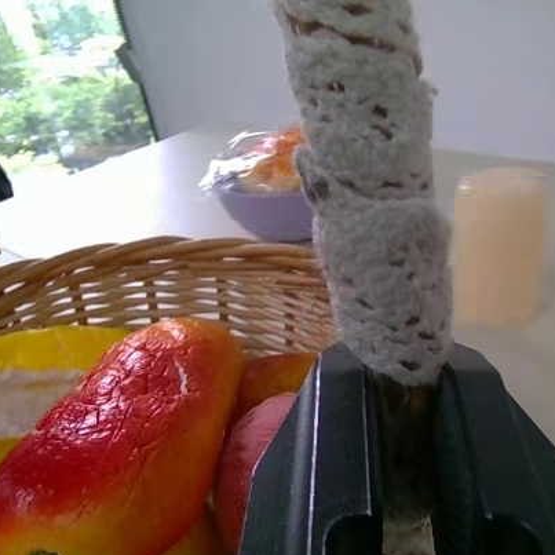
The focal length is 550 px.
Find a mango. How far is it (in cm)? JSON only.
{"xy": [101, 489], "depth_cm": 14.2}
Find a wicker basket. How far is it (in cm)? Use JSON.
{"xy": [263, 289], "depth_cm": 24.2}
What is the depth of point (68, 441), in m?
0.150
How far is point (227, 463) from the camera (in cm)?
17.3
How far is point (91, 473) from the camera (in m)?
0.143
